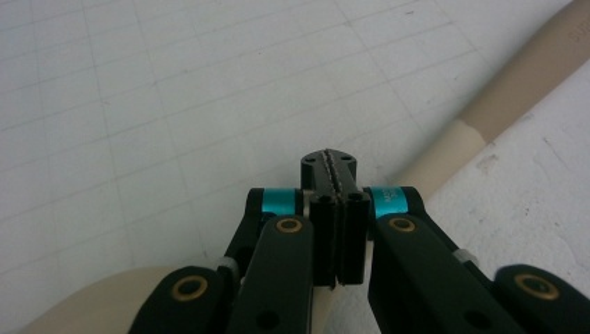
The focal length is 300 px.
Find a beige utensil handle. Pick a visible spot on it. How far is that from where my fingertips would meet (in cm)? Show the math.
Where the fingertips would meet: at (318, 184), depth ≈ 11.2 cm
Beige utensil handle: at (554, 52), depth ≈ 13.3 cm
Forward = object depth − fingertip depth = 13.3 − 11.2 = 2.1 cm
Right of the fingertips ≈ 10.6 cm
Down from the fingertips ≈ -5.7 cm
Distance = √(forward² + right² + down²) = √(2.1² + 10.6² + (-5.7)²) = 12.2 cm
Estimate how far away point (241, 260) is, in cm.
7.1
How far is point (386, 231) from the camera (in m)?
0.07
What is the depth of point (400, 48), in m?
0.14
